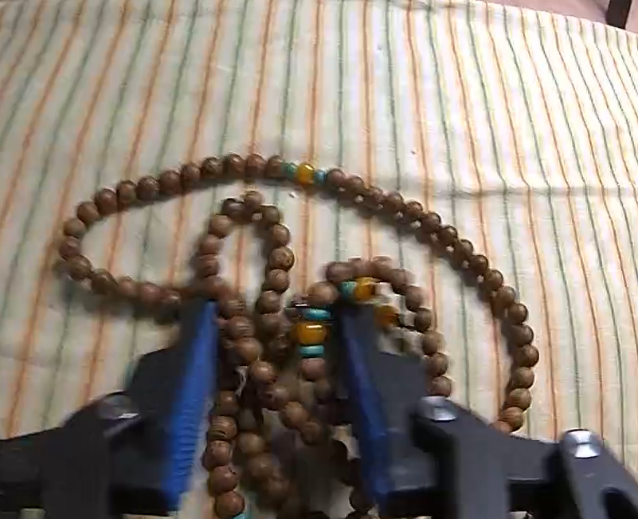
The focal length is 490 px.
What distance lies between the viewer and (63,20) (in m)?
0.153

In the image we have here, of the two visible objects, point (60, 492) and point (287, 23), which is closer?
point (60, 492)

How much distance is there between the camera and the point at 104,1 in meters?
0.160

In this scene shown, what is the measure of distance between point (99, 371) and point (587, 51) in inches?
9.46

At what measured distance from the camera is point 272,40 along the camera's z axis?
16.5 centimetres

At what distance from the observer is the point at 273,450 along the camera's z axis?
0.377ft

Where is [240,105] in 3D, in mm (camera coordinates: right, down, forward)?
(-25, -49, 151)

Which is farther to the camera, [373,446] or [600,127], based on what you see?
[600,127]

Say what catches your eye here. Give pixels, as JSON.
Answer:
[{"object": "long brown wooden bead necklace", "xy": [288, 374]}]

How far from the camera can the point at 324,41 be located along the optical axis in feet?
0.555

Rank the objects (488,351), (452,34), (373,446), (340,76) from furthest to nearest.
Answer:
(452,34) > (340,76) > (488,351) > (373,446)

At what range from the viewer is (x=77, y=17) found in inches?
6.10

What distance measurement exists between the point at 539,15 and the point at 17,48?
0.231m

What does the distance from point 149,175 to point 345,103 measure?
69 millimetres

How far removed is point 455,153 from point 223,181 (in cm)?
7.7

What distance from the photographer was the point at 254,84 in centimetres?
15.6

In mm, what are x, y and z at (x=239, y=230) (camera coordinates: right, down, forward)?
(-22, -8, 135)

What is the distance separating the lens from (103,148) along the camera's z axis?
137 mm
